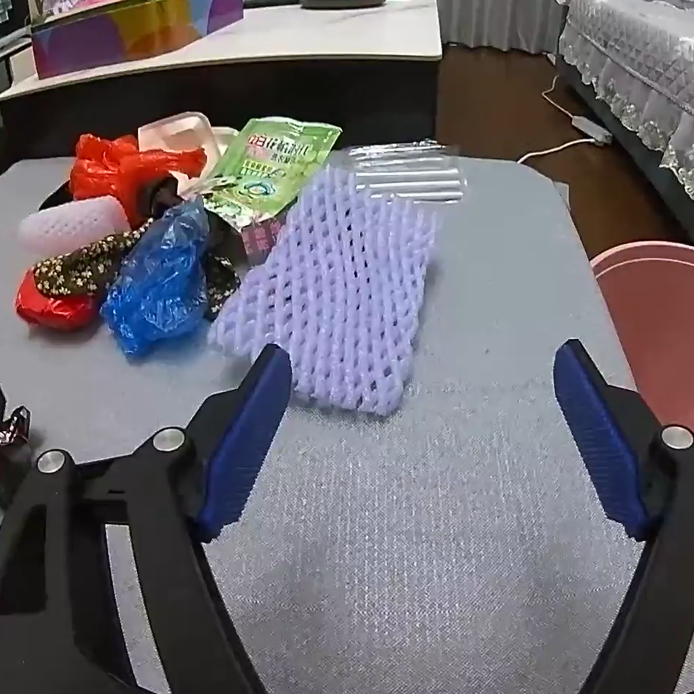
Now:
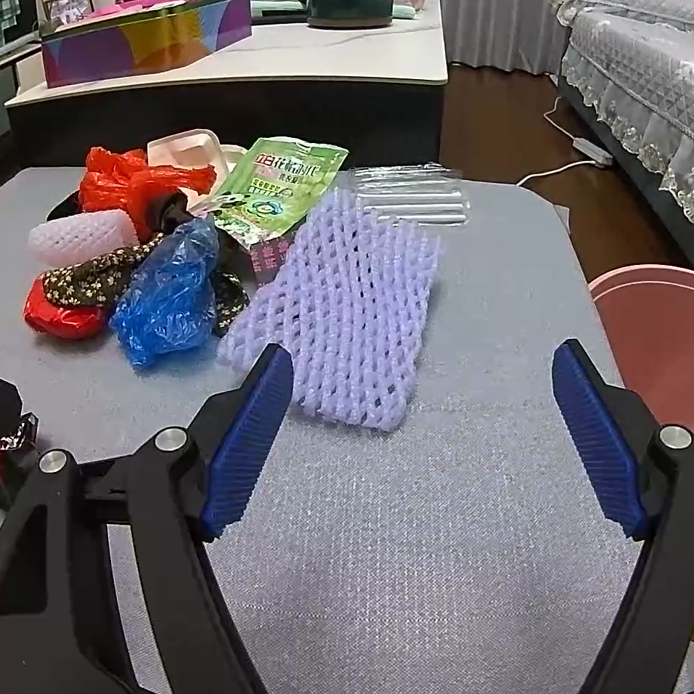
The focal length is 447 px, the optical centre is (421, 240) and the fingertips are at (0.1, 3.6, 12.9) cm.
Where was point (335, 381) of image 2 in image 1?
[329, 364]
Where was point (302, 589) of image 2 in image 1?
[298, 580]
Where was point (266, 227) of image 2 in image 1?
[258, 208]
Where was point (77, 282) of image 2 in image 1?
[67, 271]
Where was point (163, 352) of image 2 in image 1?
[154, 339]
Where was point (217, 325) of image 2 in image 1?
[208, 310]
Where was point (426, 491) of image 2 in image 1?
[425, 477]
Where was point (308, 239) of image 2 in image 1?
[300, 218]
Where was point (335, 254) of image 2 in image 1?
[327, 233]
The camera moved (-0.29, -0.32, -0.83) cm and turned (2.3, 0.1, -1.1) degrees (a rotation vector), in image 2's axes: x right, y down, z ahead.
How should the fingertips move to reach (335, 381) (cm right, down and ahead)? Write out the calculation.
Match in image 1: (329, 364)
Lens distortion: small
Without the rotation = (329, 364) rotated by (-2.3, -0.1, 1.1) degrees = (325, 382)
Parallax in x = 325 - 335 = -10 px
Pixels from centre = 325 - 421 = -96 px
Depth = (focal length · move right - pixels from centre · move ahead) / parallax = (447 · (-0.29) - (-96) · (-0.83)) / (-10) = (-129.63 - 79.68) / (-10) = -209.31 / (-10) = 20.9 cm
Right of the camera ≈ -4.3 cm
Down from the camera ≈ 7.0 cm
From the fingertips = (right, down, depth) - fingertips = (-4.3, 7.0, 20.9) - (0.1, 3.6, 12.9) = (-4.4, 3.4, 8.0) cm
If I closed now, would that point be between the fingertips? no
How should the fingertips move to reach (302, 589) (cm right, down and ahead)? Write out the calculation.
Match in image 1: (298, 580)
Lens distortion: too large to triangulate
Estimated depth ≈ 14.0 cm
Right of the camera ≈ -5.0 cm
Down from the camera ≈ 14.6 cm
From the fingertips = (right, down, depth) - fingertips = (-5.0, 14.6, 14.0) - (0.1, 3.6, 12.9) = (-5.1, 11.0, 1.1) cm
If I closed now, would that point be between the fingertips? no
